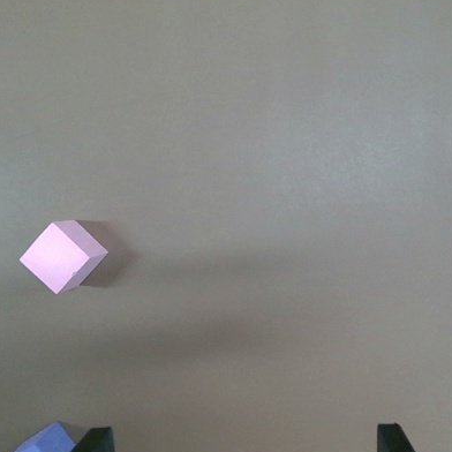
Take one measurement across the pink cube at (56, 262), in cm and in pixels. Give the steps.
Physical size ≈ 7.8 cm
Opposite edges: (40, 279), (86, 232)
Size in pixels = √((86 − 40)² + (279 − 232)²) = 66 px
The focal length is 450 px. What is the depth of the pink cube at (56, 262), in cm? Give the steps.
Distance from the camera = focal length × physical size / size in pixels = 450 × 7.8 / 66 = 53.2 cm
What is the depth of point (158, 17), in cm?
53.7
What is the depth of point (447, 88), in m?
0.547
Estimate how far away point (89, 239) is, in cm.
56.6
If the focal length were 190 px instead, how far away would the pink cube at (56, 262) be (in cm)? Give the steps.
Distance from the camera = focal length × physical size / size in pixels = 190 × 7.8 / 66 = 22.5 cm
